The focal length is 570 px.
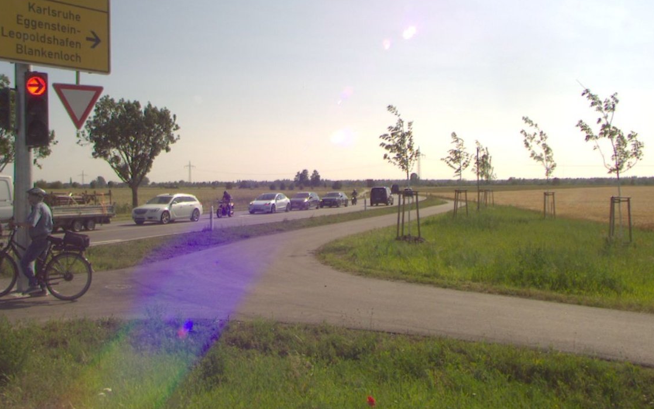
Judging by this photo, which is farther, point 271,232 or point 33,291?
point 271,232

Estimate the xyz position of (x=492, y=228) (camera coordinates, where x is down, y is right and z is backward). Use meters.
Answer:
(1.05, 7.48, -27.45)

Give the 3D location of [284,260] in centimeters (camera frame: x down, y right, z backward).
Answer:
(143, -118, -1544)

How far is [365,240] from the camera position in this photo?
19.8 meters

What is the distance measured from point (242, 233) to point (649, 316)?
49.6 ft

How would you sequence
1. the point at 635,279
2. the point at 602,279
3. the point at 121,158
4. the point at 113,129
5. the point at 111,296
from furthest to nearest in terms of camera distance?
the point at 121,158
the point at 113,129
the point at 635,279
the point at 602,279
the point at 111,296

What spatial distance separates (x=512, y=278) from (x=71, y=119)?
29.2 ft

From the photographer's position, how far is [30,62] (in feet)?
28.1

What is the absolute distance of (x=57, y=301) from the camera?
837 cm

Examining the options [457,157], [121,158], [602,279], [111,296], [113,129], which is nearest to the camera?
[111,296]

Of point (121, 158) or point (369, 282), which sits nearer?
point (369, 282)

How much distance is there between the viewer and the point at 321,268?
1399 centimetres

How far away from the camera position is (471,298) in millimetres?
10455

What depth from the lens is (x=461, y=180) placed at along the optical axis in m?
34.0

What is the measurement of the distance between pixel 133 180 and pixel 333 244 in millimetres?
35559

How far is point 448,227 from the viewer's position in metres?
27.4

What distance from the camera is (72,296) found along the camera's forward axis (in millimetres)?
8431

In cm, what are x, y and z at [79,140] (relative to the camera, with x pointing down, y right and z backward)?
(-511, -2041, -4536)

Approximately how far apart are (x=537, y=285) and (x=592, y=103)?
46.4 feet

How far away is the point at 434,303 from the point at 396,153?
12.4 m

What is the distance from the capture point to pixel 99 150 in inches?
1933

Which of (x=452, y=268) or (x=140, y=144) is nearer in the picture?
(x=452, y=268)

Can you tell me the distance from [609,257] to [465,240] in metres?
4.91
